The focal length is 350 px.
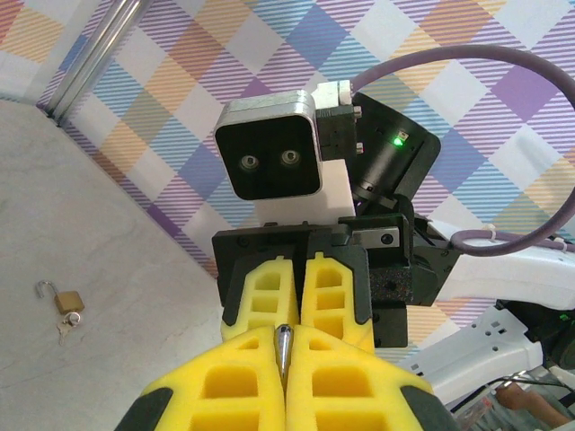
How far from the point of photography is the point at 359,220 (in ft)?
0.587

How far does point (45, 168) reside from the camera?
1.882ft

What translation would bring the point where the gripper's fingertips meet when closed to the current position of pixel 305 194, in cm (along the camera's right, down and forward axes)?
(1.0, -4.5, 6.8)

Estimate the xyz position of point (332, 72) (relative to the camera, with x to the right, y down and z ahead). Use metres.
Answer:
(0.098, -0.280, 0.681)

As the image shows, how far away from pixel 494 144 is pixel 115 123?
777 millimetres

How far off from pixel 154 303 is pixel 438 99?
60.7cm

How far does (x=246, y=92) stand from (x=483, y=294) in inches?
22.58

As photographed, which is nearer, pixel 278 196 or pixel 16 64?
pixel 278 196

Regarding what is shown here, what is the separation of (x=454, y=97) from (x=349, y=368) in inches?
27.52

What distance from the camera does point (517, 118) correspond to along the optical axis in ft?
2.079

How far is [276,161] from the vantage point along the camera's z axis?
0.495 ft

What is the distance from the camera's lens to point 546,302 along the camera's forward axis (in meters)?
0.339

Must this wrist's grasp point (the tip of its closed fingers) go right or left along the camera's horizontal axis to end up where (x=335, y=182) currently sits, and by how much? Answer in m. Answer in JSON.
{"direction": "right", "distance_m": 0.025}

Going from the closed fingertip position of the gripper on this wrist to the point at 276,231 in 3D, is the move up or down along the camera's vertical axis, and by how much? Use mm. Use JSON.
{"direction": "up", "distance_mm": 28}

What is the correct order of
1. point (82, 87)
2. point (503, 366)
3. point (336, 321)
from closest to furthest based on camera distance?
point (336, 321)
point (503, 366)
point (82, 87)

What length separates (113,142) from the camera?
0.784m

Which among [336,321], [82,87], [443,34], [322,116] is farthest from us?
[82,87]

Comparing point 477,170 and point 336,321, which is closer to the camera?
point 336,321

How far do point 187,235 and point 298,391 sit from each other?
74.9 centimetres

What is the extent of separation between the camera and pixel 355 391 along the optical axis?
0.235 ft

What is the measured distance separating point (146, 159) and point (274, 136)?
70.4 cm

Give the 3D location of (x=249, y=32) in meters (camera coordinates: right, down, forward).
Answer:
(-0.066, -0.367, 0.699)

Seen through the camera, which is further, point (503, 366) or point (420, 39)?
point (420, 39)

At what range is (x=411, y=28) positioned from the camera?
2.114 feet

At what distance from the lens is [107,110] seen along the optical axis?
0.777 m

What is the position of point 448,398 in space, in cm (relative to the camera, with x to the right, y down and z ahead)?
(18.2, 19.8, 38.1)

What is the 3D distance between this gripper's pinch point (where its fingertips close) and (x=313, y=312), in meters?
0.039
